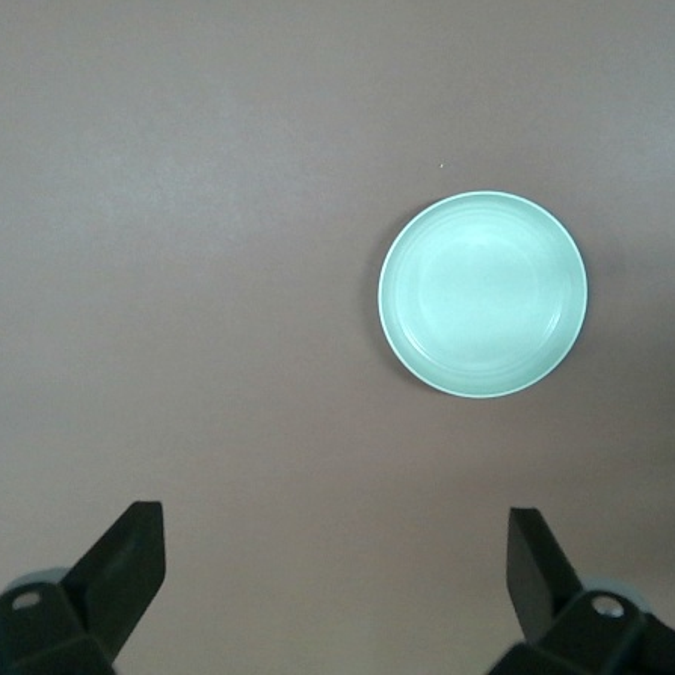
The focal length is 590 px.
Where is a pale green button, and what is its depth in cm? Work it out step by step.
Pixel: (483, 275)
Edges: (379, 294), (586, 294)
Size in pixels = 586 - 379 = 207 px
Physical size: about 18.2 cm
Depth = focal length * physical size / size in pixels = 590 * 18.2 / 207 = 51.9 cm
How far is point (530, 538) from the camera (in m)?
0.122
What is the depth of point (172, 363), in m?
0.555
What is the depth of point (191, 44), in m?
0.510
